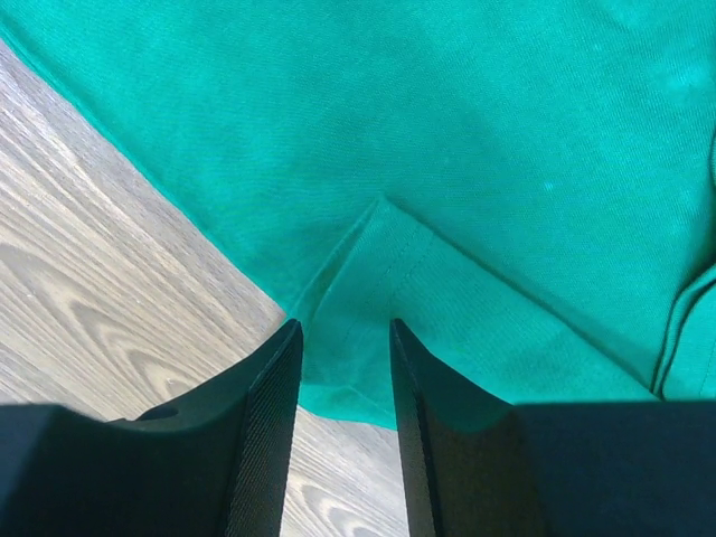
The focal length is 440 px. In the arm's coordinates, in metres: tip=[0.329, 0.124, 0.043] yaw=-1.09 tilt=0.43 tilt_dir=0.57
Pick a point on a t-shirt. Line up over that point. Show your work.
T-shirt: at (483, 172)
Spot straight below the gripper: (347, 307)
Offset right in the picture ≈ 0.045 m
Offset up in the picture ≈ 0.048 m
Picture right, in the arm's axes = (cos(yaw), sin(yaw)) = (cos(-1.09), sin(-1.09)) = (0.462, -0.887)
Picture up, in the arm's axes = (-sin(yaw), cos(yaw)) = (0.887, 0.462)
Move = offset right × picture right + offset up × picture up = 0.045 × (0.462, -0.887) + 0.048 × (0.887, 0.462) = (0.063, -0.018) m
Goal = tip + move = (0.329, 0.124) + (0.063, -0.018) = (0.392, 0.106) m
Distance to move = √(0.063² + (-0.018)²) = 0.066 m
Already lined up (within 0.02 m)? 0.066 ≥ 0.02, so no
